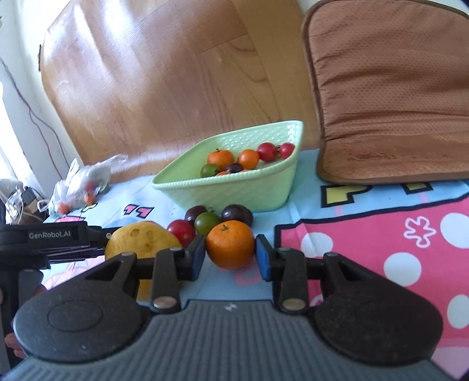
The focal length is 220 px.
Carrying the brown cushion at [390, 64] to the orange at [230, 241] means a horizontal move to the left in the frame.
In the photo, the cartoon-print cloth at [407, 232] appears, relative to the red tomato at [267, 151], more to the right.
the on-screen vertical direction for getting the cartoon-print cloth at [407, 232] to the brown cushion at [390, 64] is up
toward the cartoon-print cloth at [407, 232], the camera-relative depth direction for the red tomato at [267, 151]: closer
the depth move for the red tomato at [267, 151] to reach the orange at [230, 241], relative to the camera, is closer
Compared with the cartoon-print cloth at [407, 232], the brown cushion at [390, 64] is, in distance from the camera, farther.
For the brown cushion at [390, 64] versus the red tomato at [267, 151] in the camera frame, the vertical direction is up.
